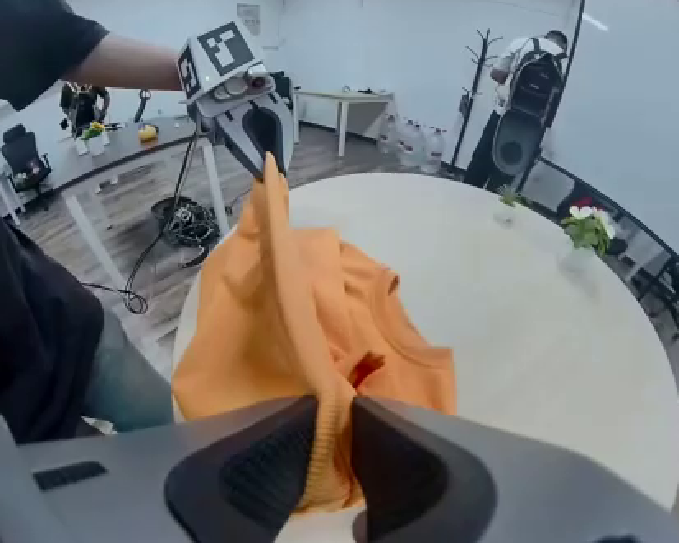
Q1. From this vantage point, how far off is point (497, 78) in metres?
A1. 1.33 m.

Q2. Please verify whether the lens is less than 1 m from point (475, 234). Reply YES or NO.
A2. YES.

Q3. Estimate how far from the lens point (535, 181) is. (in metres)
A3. 2.33 m.

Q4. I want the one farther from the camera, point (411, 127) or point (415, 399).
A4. Point (411, 127).

